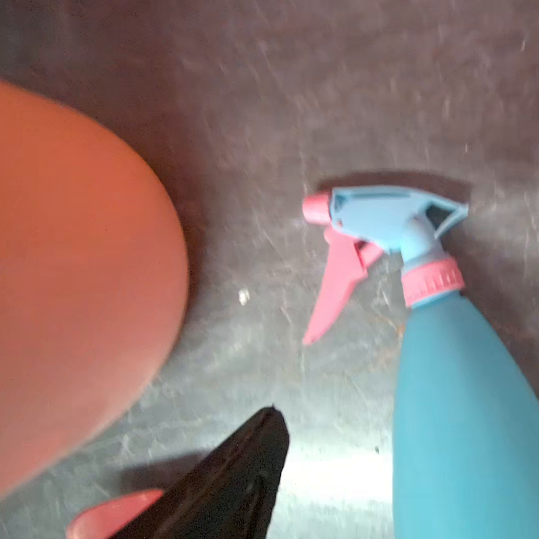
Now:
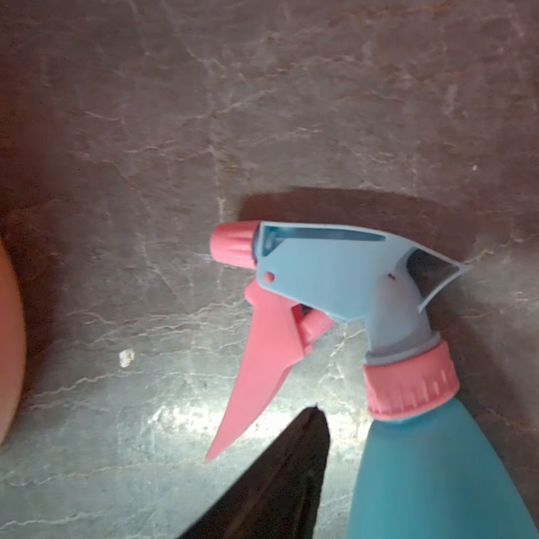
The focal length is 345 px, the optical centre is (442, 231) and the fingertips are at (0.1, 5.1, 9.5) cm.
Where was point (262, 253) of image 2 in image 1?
[334, 209]
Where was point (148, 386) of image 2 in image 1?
[256, 316]
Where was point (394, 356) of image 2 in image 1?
[419, 262]
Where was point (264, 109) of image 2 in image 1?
[331, 126]
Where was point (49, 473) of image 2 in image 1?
[189, 384]
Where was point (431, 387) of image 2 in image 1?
[445, 278]
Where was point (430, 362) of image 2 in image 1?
[444, 265]
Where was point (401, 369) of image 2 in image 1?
[424, 269]
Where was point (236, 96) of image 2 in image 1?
[314, 120]
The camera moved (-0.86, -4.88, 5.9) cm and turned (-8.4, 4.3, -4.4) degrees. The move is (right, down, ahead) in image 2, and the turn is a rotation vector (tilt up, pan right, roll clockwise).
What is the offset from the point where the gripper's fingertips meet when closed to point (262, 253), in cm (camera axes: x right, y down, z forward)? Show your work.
Match in image 1: (334, 209)
Lens distortion: small
Without the rotation = (334, 209) rotated by (8.4, -4.3, 4.4) degrees = (306, 146)
Disparity in y = 146 - 253 = -107 px
Pixels from centre = 146 - 231 = -85 px
Depth = (focal length * move down - pixels from centre * move ahead) / disparity = (345 * (-4.88) - (-85) * 5.9) / (-107) = (-1683.6 - (-501.5)) / (-107) = -1182.1 / (-107) = 11.0 cm
Right of the camera = (x - centre x) * depth / focal length = (262 - 442) * 11.0 / 345 = -5.7 cm
Down from the camera = (y - centre y) * depth / focal length = (253 - 231) * 11.0 / 345 = 0.7 cm
From the fingertips = (right, down, depth) - fingertips = (-5.7, 0.7, 11.0) - (0.1, 5.1, 9.5) = (-5.8, -4.4, 1.5) cm
Between the fingers? no
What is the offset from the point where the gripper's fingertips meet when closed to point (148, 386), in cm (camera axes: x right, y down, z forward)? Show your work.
Match in image 1: (256, 316)
Lens distortion: small
Without the rotation = (256, 316) rotated by (8.4, -4.3, 4.4) degrees = (222, 251)
Disparity in y = 251 - 386 = -135 px
Pixels from centre = 251 - 231 = 20 px
Depth = (focal length * move down - pixels from centre * move ahead) / disparity = (345 * (-4.88) - 20 * 5.9) / (-135) = (-1683.6 - 118) / (-135) = -1801.6 / (-135) = 13.3 cm
Right of the camera: about -11.3 cm
Down from the camera: about 5.6 cm
From the fingertips = (right, down, depth) - fingertips = (-11.3, 5.6, 13.3) - (0.1, 5.1, 9.5) = (-11.4, 0.5, 3.8) cm
Between the fingers? no
